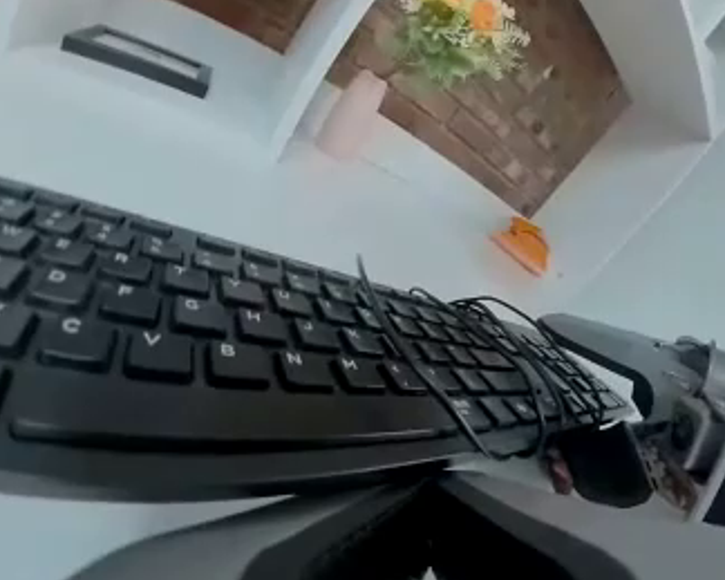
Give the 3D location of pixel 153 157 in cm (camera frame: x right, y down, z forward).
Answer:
(-14.3, -8.9, 21.2)

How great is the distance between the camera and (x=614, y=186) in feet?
2.133

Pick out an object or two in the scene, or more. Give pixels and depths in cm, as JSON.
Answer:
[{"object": "keyboard", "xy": [159, 345], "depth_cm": 8.9}]

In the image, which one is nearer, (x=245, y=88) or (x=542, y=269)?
(x=245, y=88)

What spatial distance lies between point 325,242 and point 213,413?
188 millimetres

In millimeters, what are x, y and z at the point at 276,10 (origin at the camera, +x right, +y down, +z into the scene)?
(-153, -440, 457)

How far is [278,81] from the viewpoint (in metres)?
0.386

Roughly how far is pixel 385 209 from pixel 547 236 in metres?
0.586

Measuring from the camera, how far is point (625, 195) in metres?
0.623

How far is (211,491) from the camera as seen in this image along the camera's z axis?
68 millimetres

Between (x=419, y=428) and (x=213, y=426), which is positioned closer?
(x=213, y=426)

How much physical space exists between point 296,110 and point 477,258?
332 mm

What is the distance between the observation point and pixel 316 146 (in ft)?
1.496

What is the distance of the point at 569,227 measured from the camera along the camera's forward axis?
29.05 inches

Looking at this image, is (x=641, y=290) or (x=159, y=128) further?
(x=641, y=290)

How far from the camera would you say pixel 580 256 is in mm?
699

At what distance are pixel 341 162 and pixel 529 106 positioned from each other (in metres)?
0.538

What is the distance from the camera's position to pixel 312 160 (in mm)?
401
